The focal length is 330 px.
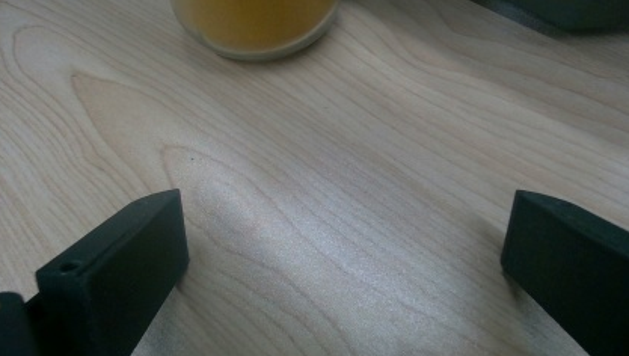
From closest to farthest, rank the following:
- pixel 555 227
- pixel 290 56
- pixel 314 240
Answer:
pixel 555 227, pixel 314 240, pixel 290 56

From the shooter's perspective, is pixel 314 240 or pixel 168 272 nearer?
pixel 168 272

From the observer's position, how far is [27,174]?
0.324 ft

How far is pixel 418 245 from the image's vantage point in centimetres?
8.6

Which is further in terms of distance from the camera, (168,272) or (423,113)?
(423,113)

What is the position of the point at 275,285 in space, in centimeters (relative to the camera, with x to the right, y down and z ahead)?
(-1.0, 2.7, 8.2)

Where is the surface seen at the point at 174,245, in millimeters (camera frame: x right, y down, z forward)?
(-29, 14, 69)

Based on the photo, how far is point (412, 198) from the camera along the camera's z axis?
0.301 feet

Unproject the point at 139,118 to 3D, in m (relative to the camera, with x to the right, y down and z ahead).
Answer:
(-0.057, -0.019, 0.107)

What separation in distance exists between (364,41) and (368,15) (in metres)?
0.015

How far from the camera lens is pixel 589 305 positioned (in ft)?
0.187

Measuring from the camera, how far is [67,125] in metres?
0.107

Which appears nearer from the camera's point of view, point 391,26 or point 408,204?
point 408,204

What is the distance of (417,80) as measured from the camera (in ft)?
0.363

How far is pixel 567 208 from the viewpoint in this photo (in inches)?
2.57

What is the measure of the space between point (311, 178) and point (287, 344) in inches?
1.71

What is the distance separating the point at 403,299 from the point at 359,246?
1.7 centimetres

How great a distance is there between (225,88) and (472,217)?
0.087 metres

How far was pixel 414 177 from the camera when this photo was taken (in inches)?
3.72

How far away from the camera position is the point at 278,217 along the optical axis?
9.0cm

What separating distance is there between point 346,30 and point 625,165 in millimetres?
98

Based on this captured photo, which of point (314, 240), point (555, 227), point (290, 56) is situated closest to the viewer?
point (555, 227)

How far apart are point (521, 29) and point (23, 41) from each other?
0.188 meters
